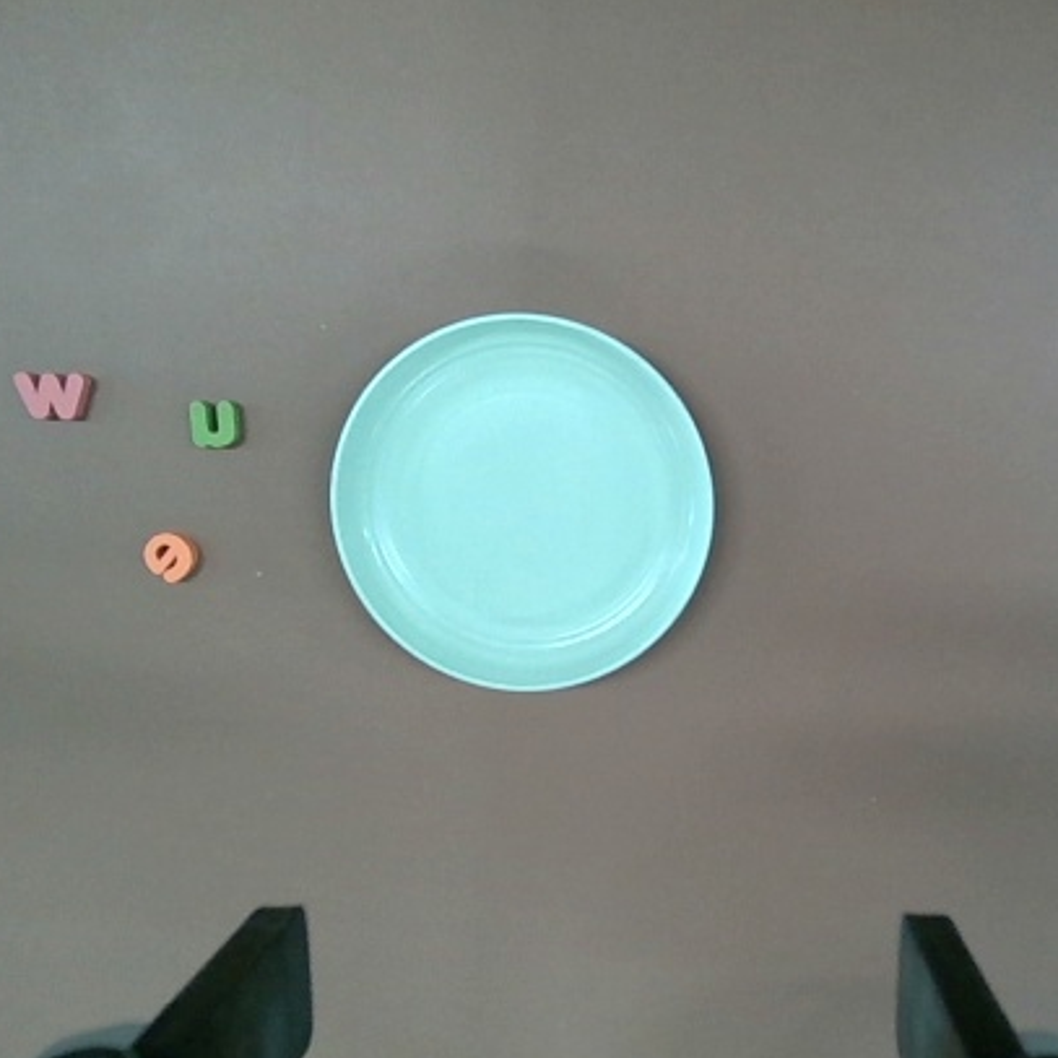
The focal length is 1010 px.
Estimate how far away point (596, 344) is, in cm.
51.1
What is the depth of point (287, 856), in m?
0.590
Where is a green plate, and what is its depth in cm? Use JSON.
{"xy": [523, 500], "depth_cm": 54.4}
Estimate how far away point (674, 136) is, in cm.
51.2
